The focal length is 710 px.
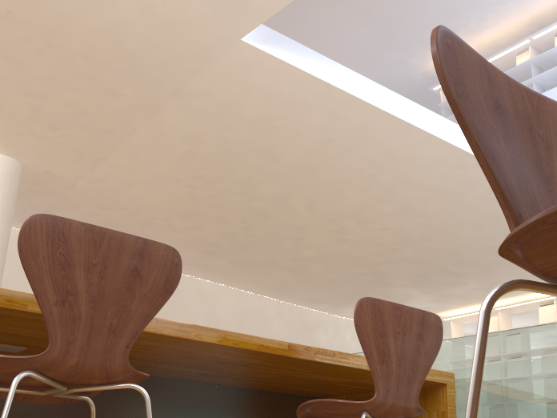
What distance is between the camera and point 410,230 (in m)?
7.79

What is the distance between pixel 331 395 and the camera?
3201mm

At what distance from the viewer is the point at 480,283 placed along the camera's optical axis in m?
9.15

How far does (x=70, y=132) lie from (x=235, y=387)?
155 inches

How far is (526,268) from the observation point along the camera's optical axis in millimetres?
741

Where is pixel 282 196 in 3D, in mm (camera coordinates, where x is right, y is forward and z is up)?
(47, 7331, 126)

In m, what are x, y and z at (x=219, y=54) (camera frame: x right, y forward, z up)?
(-0.43, 5.26, 1.13)

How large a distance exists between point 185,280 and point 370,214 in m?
3.15

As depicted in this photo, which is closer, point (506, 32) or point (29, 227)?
point (29, 227)

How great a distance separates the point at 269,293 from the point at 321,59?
5.28m

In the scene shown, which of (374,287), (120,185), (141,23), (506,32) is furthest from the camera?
(506,32)

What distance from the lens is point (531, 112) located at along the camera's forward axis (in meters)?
0.96

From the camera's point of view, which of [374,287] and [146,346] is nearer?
[146,346]

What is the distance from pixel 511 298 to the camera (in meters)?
9.74

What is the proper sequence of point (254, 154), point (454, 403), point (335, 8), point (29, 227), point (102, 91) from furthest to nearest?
point (335, 8), point (254, 154), point (102, 91), point (454, 403), point (29, 227)

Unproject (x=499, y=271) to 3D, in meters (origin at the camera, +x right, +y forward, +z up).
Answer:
(2.73, 8.63, -0.76)

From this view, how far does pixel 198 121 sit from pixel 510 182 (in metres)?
5.40

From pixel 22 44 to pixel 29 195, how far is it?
8.84 feet

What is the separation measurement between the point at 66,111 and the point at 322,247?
3.63 metres

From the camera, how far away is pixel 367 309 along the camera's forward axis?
2074 mm

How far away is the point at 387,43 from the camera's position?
457 inches

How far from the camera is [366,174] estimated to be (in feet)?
22.1

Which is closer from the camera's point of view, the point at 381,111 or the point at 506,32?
the point at 381,111
